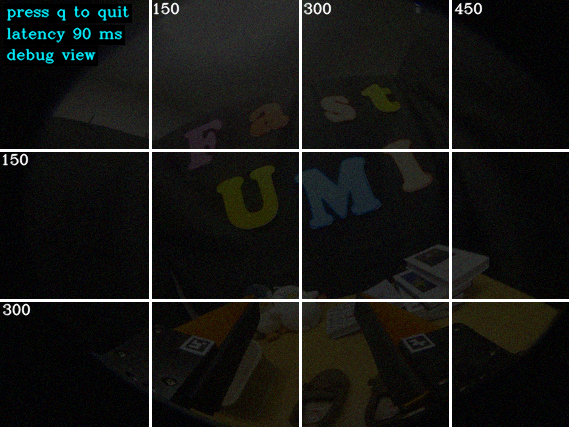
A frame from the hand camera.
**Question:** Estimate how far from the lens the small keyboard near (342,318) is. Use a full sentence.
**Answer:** Along the camera's viewing axis, the small keyboard near (342,318) is 18.6 in out.

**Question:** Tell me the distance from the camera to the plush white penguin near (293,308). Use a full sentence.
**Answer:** Measured from the camera, the plush white penguin near (293,308) is 21.3 in away.

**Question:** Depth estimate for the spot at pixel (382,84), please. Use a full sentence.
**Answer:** The camera is separated from the spot at pixel (382,84) by 32.1 in.

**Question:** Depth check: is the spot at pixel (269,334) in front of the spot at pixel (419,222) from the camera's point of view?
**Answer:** Yes

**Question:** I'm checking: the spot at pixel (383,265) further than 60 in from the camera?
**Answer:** No

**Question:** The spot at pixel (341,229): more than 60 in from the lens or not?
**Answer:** No

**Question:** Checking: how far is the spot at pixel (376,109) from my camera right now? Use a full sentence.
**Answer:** From the viewpoint of this photo, the spot at pixel (376,109) is 32.7 in away.

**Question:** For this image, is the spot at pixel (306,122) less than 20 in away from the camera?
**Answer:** No

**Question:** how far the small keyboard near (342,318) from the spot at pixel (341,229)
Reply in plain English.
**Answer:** Straight-line distance, the small keyboard near (342,318) to the spot at pixel (341,229): 18.8 in.

